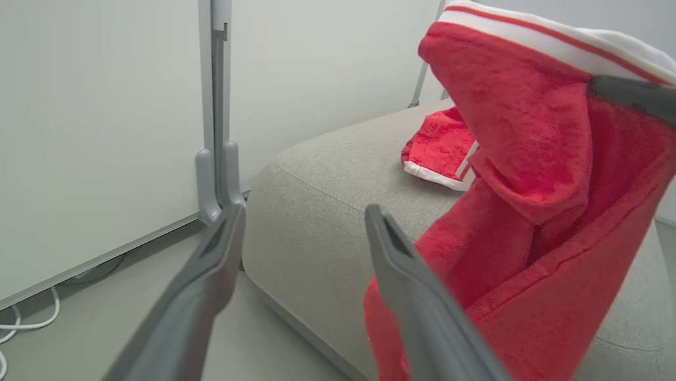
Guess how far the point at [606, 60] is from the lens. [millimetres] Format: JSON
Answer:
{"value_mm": 172}
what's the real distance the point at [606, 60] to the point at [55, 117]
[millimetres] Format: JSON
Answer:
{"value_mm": 635}
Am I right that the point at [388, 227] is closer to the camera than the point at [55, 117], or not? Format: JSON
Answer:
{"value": true}
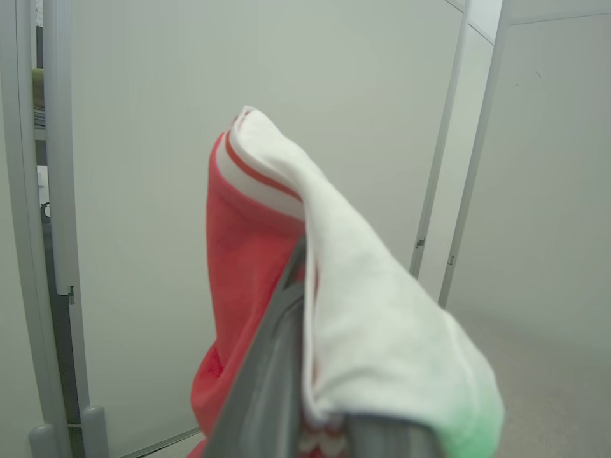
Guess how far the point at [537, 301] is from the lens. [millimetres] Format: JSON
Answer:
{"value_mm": 775}
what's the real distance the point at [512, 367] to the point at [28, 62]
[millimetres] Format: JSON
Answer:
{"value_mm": 976}
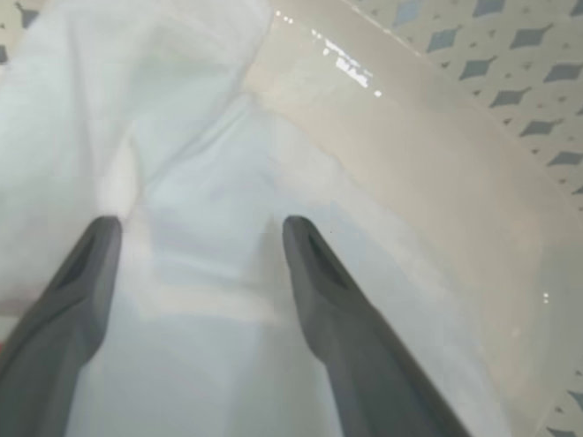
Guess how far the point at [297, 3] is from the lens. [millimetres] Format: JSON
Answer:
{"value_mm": 120}
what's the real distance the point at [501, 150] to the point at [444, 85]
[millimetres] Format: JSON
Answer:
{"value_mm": 25}
